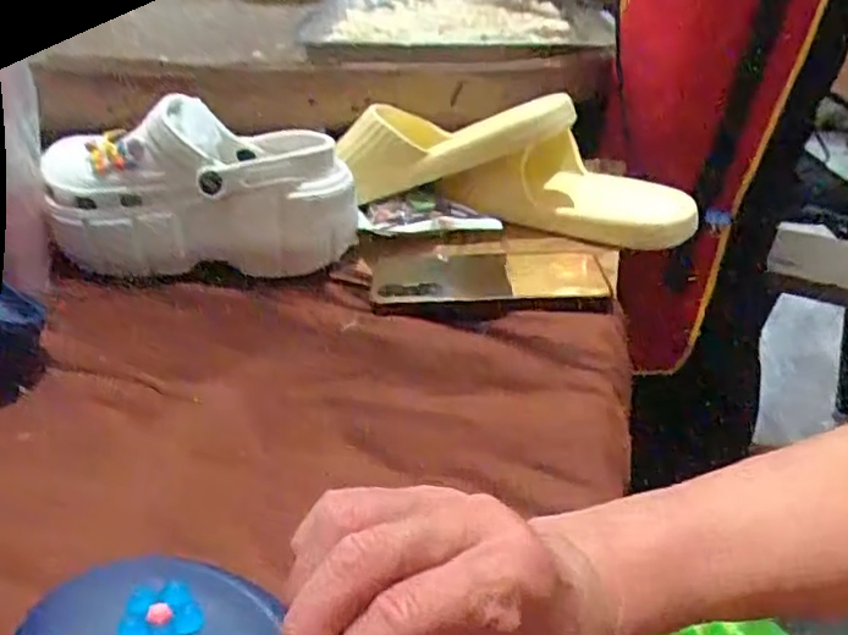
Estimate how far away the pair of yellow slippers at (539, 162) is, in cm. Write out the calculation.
Endpoints: (337, 142), (695, 201)
Actual size ≈ 29.4 cm
Size in pixels = √((695 − 337)² + (201 − 142)²) = 363 px
Focal length ≈ 740 px
Distance from the camera = focal length × actual size ÷ size in pixels = 740 × 29.4 ÷ 363 = 59.9 cm
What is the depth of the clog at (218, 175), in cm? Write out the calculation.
Endpoints: (44, 184), (356, 188)
Actual size ≈ 23.4 cm
Size in pixels = √((356 − 44)² + (188 − 184)²) = 312 px
Distance from the camera = focal length × actual size ÷ size in pixels = 740 × 23.4 ÷ 312 = 55.5 cm
